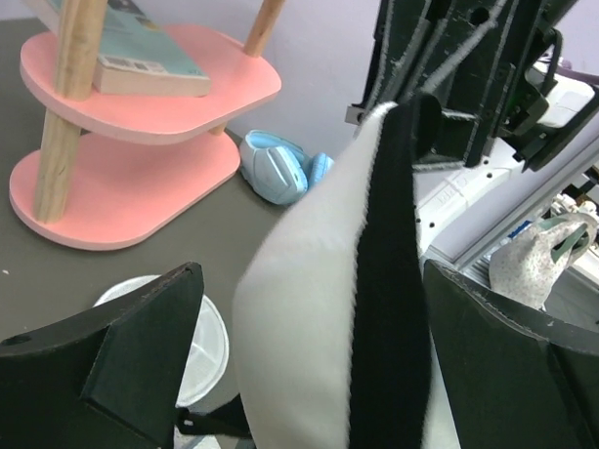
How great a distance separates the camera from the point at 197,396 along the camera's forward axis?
15.94 inches

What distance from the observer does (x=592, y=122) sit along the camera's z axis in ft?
2.094

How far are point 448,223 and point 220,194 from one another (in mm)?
369

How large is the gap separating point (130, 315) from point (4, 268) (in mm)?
409

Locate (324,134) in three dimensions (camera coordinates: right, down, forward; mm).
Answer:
(56, -198, 835)

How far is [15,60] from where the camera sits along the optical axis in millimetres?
633

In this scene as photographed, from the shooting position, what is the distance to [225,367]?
442 mm

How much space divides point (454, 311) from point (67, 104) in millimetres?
356

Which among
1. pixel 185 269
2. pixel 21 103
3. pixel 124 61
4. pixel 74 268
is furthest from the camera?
pixel 21 103

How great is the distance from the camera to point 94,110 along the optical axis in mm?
343

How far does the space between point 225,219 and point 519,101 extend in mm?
452

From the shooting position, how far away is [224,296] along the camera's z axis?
1.698 feet

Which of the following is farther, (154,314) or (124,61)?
(124,61)

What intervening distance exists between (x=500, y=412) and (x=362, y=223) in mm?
55

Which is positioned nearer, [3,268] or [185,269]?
[185,269]

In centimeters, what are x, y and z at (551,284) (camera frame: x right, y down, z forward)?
(55.0, 13.1, 81.2)

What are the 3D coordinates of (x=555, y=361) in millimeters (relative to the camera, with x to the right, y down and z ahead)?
(44, 24, 64)

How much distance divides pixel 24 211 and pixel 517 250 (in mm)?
893

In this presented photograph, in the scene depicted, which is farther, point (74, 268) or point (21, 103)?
point (21, 103)

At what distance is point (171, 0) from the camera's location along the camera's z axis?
76.1 cm

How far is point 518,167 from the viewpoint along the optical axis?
49.4cm

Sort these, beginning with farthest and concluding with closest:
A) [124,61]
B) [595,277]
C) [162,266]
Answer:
1. [595,277]
2. [162,266]
3. [124,61]

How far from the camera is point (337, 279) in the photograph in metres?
0.105
